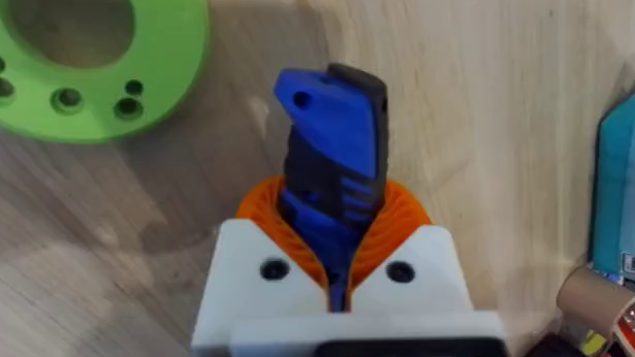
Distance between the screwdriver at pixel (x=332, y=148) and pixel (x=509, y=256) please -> 276 millimetres.
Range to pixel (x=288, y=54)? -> 184 millimetres.
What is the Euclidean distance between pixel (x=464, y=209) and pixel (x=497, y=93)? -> 91 millimetres.
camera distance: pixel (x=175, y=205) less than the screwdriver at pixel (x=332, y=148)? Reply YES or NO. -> NO.
